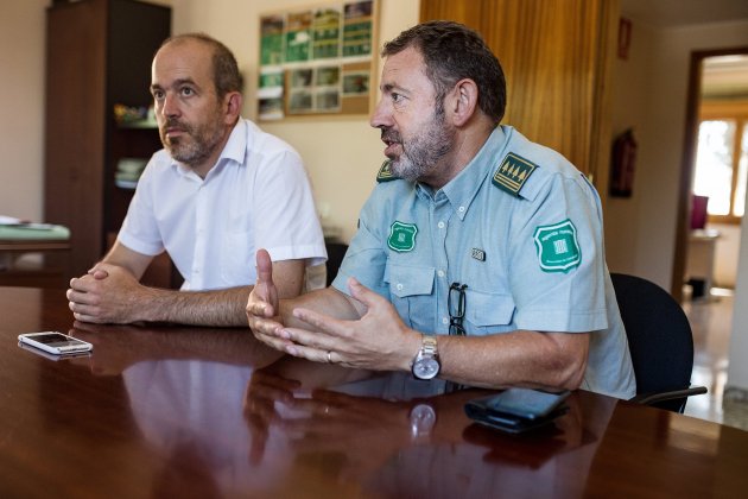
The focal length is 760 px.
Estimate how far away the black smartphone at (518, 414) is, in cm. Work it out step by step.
Edge pixels: (464, 410), (563, 410)
Physical size across the view ≈ 12.9 cm
Size in the image = 563 - 464 = 99 px
Depth = focal length * physical size / size in the image = 760 * 12.9 / 99 = 99.0 cm
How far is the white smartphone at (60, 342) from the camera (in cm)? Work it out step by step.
Edge pixels: (20, 343), (90, 343)
Physical size across the view ≈ 12.8 cm
Size in the image = 90 - 20 = 70 px
Depth = focal length * physical size / size in the image = 760 * 12.8 / 70 = 139.0 cm
